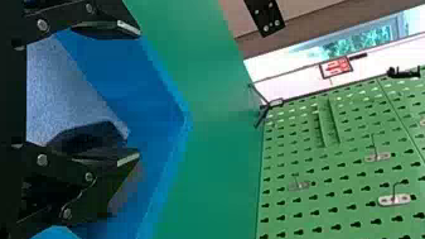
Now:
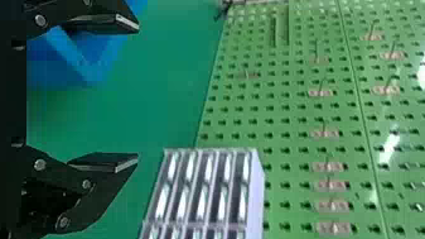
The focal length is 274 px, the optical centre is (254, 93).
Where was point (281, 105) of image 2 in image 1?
[350, 222]
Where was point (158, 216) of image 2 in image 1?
out of view
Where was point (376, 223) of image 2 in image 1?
out of view
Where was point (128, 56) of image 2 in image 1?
[167, 201]
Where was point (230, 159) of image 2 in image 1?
out of view
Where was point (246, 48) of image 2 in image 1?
[293, 153]
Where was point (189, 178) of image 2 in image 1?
out of view
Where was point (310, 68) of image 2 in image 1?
[373, 169]
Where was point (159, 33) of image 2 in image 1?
[200, 161]
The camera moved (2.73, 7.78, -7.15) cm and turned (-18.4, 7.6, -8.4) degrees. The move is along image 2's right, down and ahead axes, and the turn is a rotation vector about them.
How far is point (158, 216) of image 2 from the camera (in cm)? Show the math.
Same point in image 1: out of view, so can't triangulate
Depth by eye ≈ 54.5 cm
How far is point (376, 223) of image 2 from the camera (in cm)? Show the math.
Same point in image 1: out of view, so can't triangulate
Depth by eye ≈ 61.1 cm
